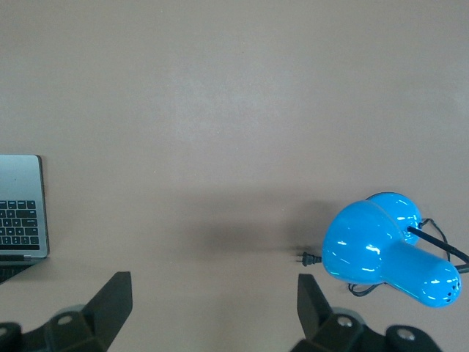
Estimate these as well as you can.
### Would you say the small blue desk lamp is less than 49 centimetres from the gripper's fingertips? (Y/N)
Y.

